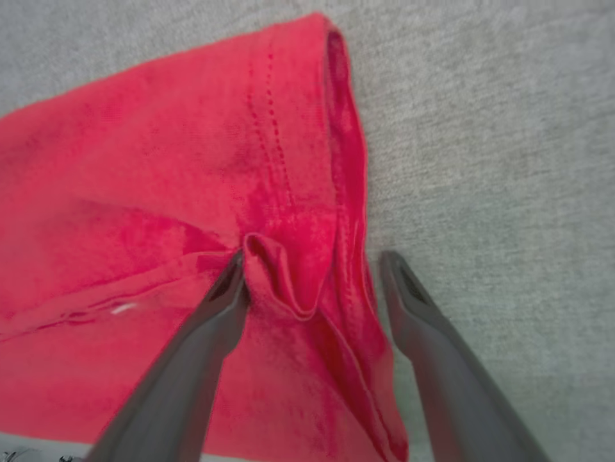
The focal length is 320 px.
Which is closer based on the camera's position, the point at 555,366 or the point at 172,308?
the point at 555,366

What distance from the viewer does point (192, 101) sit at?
8.7 centimetres

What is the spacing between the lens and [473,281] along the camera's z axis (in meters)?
0.09

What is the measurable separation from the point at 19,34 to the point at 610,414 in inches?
9.79

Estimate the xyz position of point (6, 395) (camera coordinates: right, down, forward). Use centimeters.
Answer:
(-16.1, 8.8, 15.8)

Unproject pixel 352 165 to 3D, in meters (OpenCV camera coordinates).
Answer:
(0.013, -0.019, 0.089)

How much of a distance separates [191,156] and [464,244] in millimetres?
82

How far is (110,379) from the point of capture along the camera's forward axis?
5.18 inches

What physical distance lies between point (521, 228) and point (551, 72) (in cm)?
3.9

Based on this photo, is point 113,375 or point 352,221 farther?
point 113,375

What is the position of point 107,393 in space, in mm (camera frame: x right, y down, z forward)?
(-87, 71, 134)

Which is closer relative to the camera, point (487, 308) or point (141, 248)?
point (487, 308)

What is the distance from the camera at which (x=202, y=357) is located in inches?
2.74

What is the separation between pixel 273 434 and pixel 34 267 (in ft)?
0.40

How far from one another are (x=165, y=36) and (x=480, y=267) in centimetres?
12.3

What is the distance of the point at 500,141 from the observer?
0.264 ft

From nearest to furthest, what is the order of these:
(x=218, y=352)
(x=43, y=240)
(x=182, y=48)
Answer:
(x=218, y=352), (x=182, y=48), (x=43, y=240)

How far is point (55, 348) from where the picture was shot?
0.454 ft

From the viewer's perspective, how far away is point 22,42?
0.398 ft

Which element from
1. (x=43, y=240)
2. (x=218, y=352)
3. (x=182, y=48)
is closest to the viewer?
(x=218, y=352)

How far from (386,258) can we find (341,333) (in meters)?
0.03

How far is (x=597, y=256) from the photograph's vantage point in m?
0.08

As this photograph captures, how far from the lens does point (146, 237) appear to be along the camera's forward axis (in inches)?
4.53
